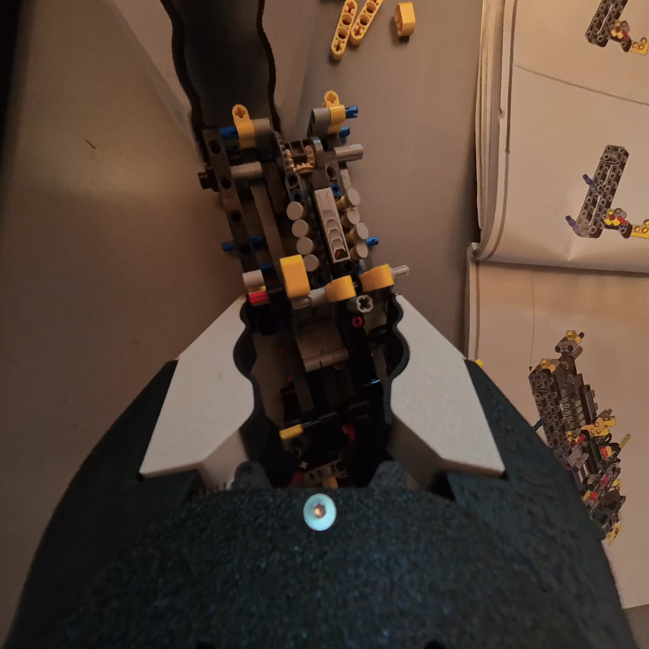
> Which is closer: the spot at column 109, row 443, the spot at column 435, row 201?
The spot at column 109, row 443.
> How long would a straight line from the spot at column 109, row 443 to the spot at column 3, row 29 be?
207 millimeters
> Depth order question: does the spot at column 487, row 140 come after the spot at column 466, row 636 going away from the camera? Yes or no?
Yes.
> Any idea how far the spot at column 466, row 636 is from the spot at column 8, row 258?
Approximately 221 millimeters.
